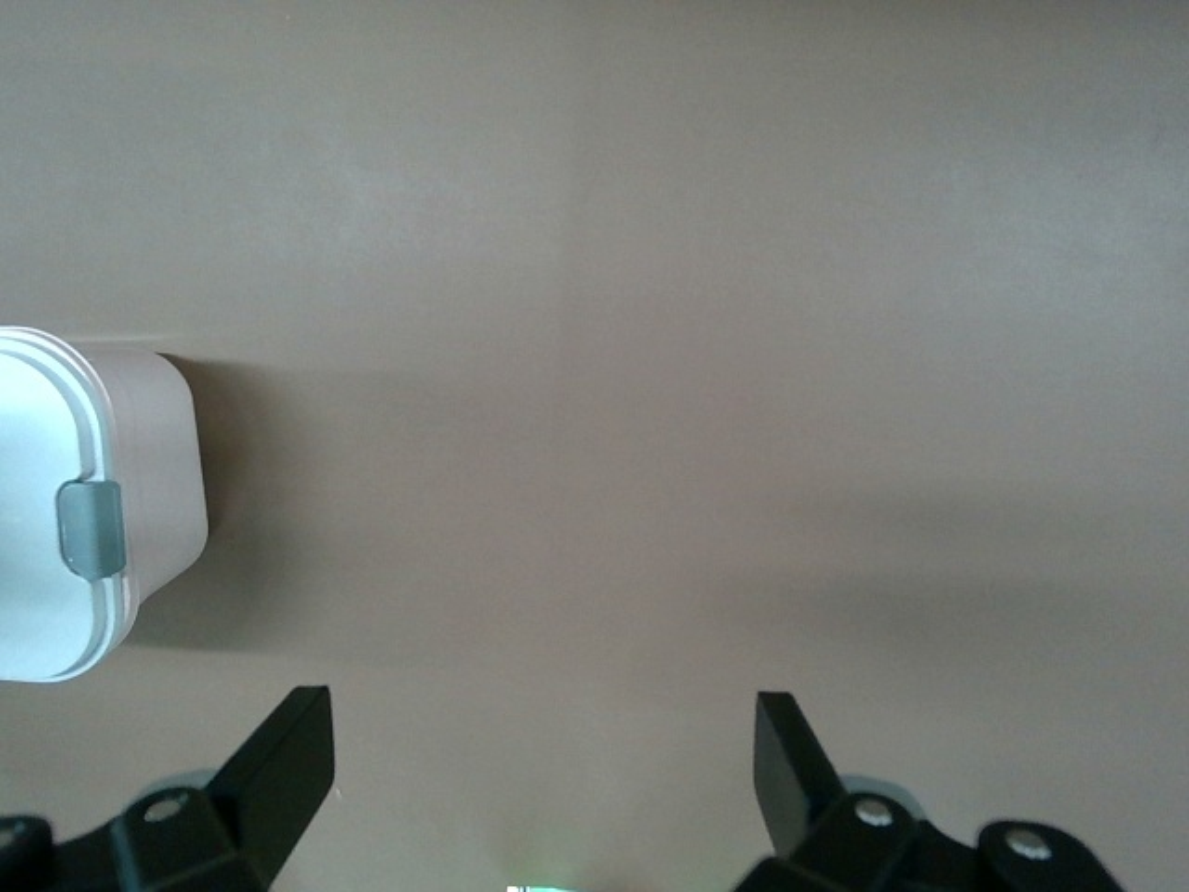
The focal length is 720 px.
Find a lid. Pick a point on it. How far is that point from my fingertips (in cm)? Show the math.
Where the fingertips would meet: pixel (551, 710), depth ~ 16.4 cm
Lid: pixel (64, 590), depth ~ 48.0 cm
Forward = object depth - fingertip depth = 48.0 - 16.4 = 31.6 cm
Right of the fingertips ~ -35.0 cm
Down from the fingertips ~ 3.5 cm
Straight-line distance = sqrt(forward**2 + right**2 + down**2) = sqrt(31.6**2 + (-35.0)**2 + 3.5**2) = 47.3 cm
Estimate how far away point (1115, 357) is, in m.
0.56
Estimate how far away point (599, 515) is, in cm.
60.6
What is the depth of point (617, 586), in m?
0.62
